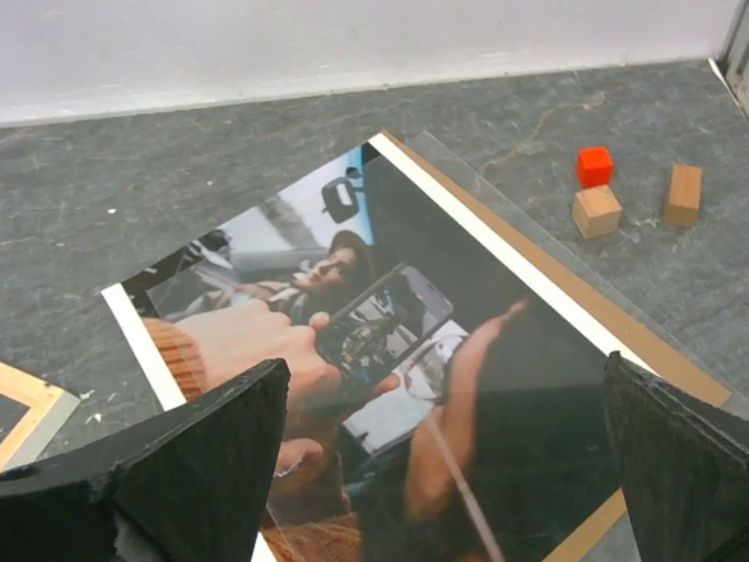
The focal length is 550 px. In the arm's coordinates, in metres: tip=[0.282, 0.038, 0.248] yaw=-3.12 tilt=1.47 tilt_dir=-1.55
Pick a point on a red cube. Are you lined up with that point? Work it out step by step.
Red cube: pixel (592, 165)
Where the gripper would land if lowered vertically: (476, 541)
Gap right in the picture ≈ 0.114 m
Gap up in the picture ≈ 0.308 m
Picture right, in the arm's axes = (cos(yaw), sin(yaw)) = (cos(-3.12), sin(-3.12)) = (-1.000, -0.022)
Picture up, in the arm's axes = (-sin(yaw), cos(yaw)) = (0.022, -1.000)
Move = gap right · picture right + gap up · picture up = 0.114 · (-1.000, -0.022) + 0.308 · (0.022, -1.000) = (-0.107, -0.311) m
Goal = tip + move = (0.282, 0.038) + (-0.107, -0.311) = (0.175, -0.273) m
Distance to move = √((-0.107)² + (-0.311)²) = 0.329 m
Lined up (within 0.02 m)? 0.329 ≥ 0.02, so no
